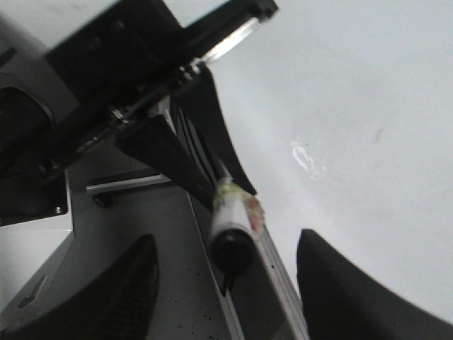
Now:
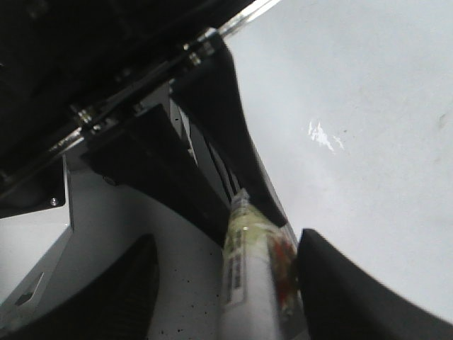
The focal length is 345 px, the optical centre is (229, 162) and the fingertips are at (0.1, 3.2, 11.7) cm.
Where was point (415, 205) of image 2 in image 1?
[361, 202]
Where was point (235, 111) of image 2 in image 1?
[216, 112]
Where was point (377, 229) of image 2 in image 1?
[333, 223]
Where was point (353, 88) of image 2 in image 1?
[312, 110]
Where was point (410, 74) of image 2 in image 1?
[355, 97]
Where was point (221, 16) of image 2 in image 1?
[201, 50]
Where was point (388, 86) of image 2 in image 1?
[338, 108]
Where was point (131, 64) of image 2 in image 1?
[144, 82]
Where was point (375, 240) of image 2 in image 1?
[332, 231]
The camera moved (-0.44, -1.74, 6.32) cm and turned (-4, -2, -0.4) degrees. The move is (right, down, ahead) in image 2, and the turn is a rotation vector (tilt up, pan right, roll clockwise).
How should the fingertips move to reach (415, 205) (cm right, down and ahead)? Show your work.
Same point in image 1: (361, 202)
Lens distortion: small
With the camera's turn undone = (361, 202) rotated by (4, 2, 0.4) degrees = (374, 179)
Shift in x = 374 - 415 = -41 px
Pixels from centre = 374 - 229 = 145 px
Depth = (focal length × move right - pixels from centre × move ahead) / shift = (345 × (-0.44) - 145 × 6.32) / (-41) = (-151.8 - 916.4) / (-41) = -1068.2 / (-41) = 26.1 cm
Right of the camera ≈ 13.9 cm
Down from the camera ≈ 3.2 cm
Offset = (right, down, depth) - fingertips = (13.9, 3.2, 26.1) - (0.1, 3.2, 11.7) = (13.8, 0.0, 14.4) cm
Between the fingers? no
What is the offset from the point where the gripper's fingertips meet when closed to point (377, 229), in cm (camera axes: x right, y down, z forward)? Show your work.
Same point in image 1: (333, 223)
Lens distortion: small
With the camera's turn undone = (333, 223) rotated by (4, 2, 0.4) degrees = (345, 200)
Shift in x = 345 - 377 = -32 px
Pixels from centre = 345 - 229 = 116 px
Depth = (focal length × move right - pixels from centre × move ahead) / shift = (345 × (-0.44) - 116 × 6.32) / (-32) = (-151.8 - 733.12) / (-32) = -884.92 / (-32) = 27.7 cm
Right of the camera = (x - centre x) × depth / focal length = (377 - 229) × 27.7 / 345 = 11.9 cm
Down from the camera = (y - centre y) × depth / focal length = (229 - 162) × 27.7 / 345 = 5.4 cm
Offset = (right, down, depth) - fingertips = (11.9, 5.4, 27.7) - (0.1, 3.2, 11.7) = (11.8, 2.2, 16.0) cm
Between the fingers? no
